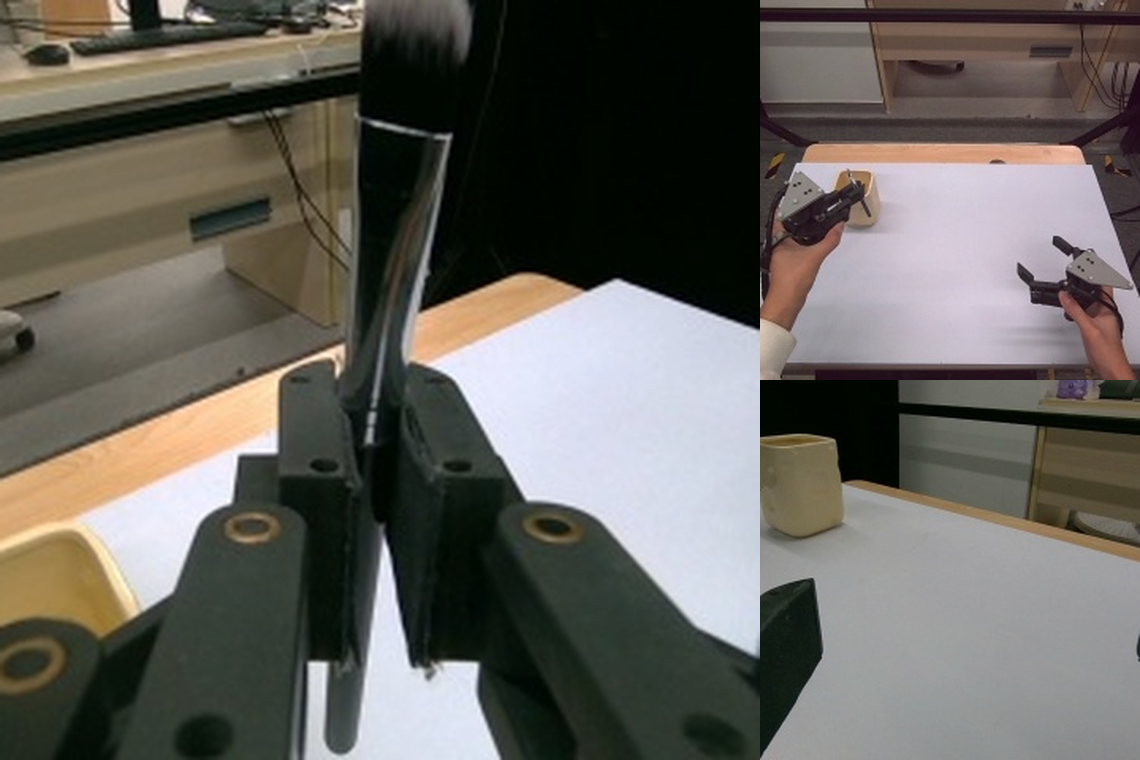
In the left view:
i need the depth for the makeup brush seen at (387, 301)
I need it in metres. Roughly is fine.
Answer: 0.09 m
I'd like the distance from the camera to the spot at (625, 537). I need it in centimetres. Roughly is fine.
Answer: 41 cm
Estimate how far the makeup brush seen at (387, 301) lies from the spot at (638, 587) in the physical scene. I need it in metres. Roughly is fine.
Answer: 0.04 m
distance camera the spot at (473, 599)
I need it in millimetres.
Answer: 84 mm
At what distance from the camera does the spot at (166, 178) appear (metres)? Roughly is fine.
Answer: 1.44 m
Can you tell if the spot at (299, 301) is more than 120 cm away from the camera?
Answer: Yep
